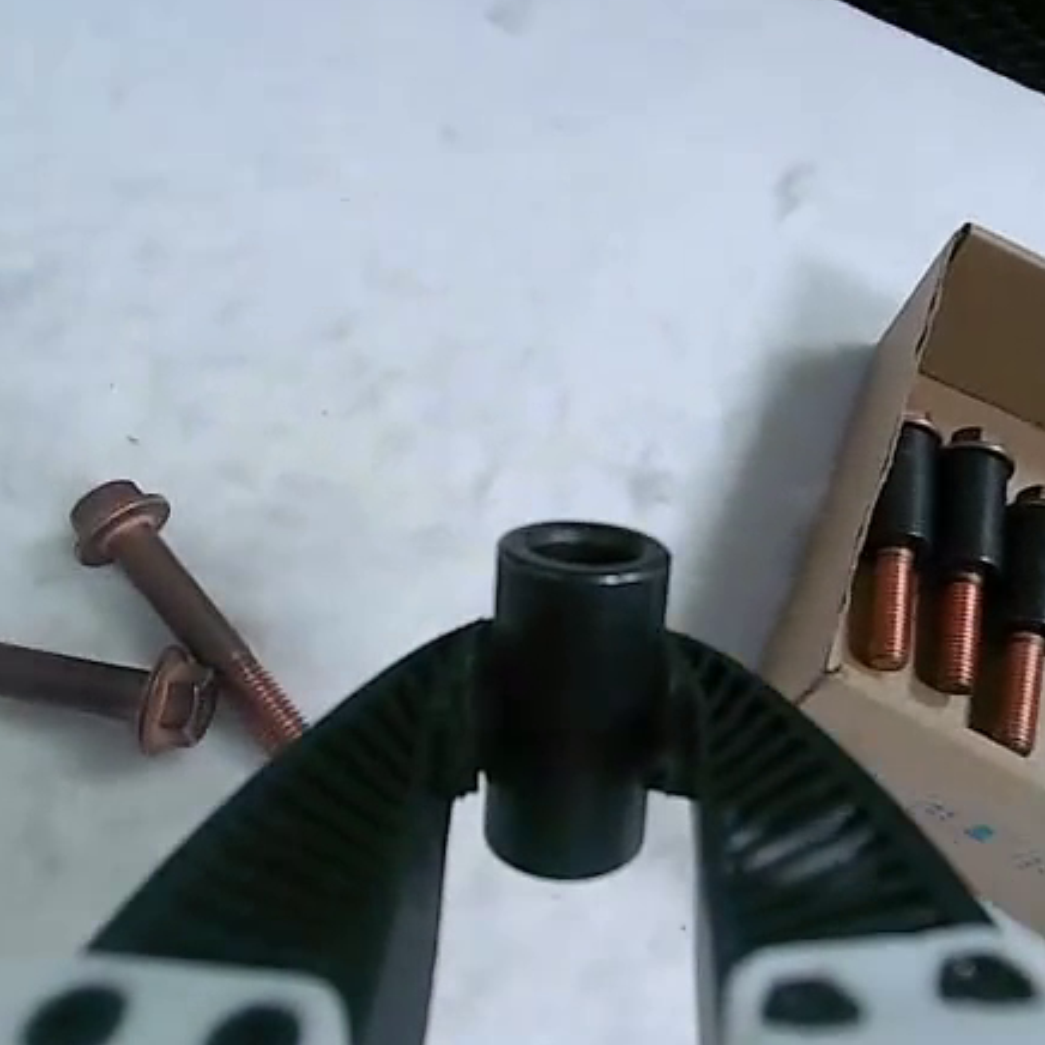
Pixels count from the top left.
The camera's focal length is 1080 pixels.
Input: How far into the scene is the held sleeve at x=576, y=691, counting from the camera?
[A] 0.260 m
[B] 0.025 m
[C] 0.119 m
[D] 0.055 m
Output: C
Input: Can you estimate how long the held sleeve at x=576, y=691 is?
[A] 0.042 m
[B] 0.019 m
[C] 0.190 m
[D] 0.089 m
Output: A
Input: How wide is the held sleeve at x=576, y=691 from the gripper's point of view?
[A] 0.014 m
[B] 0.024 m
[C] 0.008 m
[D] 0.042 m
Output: B
